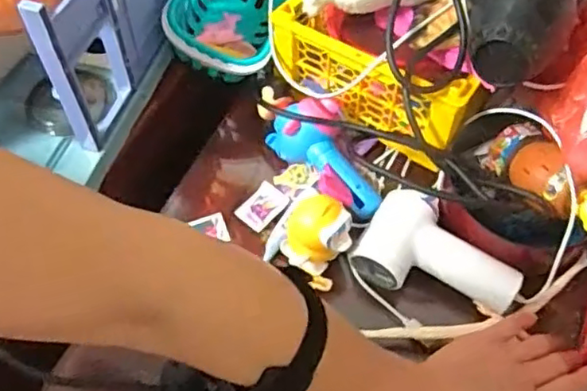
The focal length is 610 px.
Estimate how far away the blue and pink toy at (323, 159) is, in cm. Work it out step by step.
Edge pixels: (273, 117), (380, 204)
Physical size ≈ 14.4 cm
Apparent size = √((380 - 273)² + (204 - 117)²) = 138 px
Depth = focal length · physical size / apparent size = 610 · 14.4 / 138 = 63.7 cm
